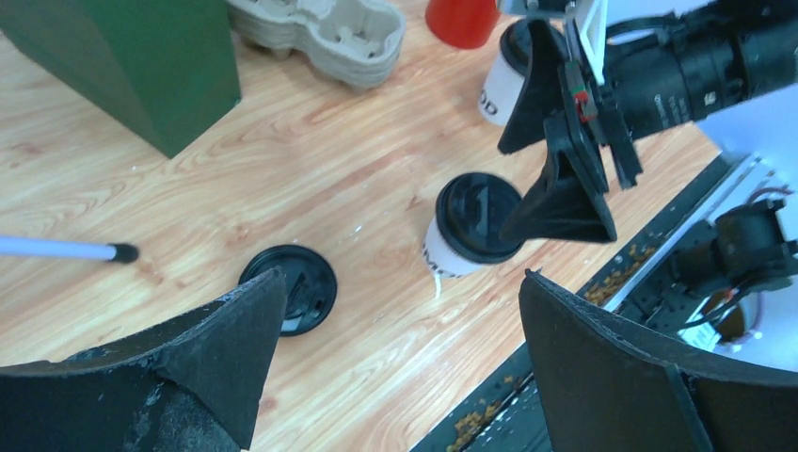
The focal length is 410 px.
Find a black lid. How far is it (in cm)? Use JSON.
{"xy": [311, 282], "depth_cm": 41.0}
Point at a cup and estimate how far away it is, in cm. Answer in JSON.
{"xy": [505, 77], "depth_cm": 48.7}
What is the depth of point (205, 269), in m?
0.402
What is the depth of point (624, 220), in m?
0.556
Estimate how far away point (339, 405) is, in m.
0.385
